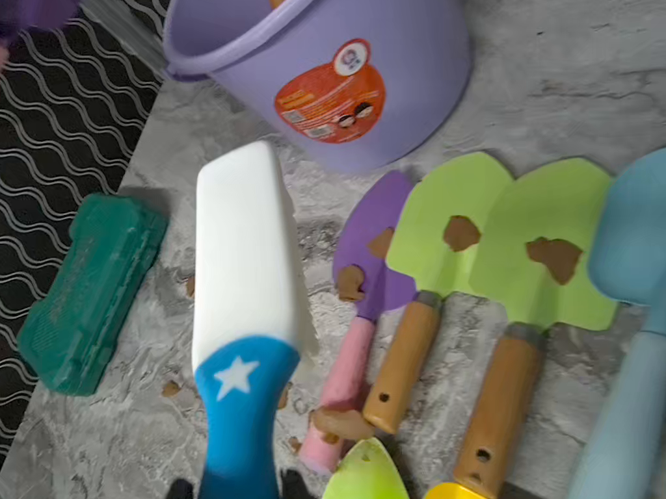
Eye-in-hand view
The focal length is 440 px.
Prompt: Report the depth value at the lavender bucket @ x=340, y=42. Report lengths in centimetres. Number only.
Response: 27.7

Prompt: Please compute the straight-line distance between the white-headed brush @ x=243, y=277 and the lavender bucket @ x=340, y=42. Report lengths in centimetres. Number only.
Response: 19.8

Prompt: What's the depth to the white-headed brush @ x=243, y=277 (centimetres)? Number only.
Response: 12.7

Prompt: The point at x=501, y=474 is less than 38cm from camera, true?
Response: yes

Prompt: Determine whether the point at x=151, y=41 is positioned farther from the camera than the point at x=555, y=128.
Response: yes

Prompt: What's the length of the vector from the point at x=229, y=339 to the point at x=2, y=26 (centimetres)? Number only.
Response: 14.7

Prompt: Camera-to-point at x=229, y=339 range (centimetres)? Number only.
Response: 11.2

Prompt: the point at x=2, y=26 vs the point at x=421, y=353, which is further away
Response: point at x=421, y=353

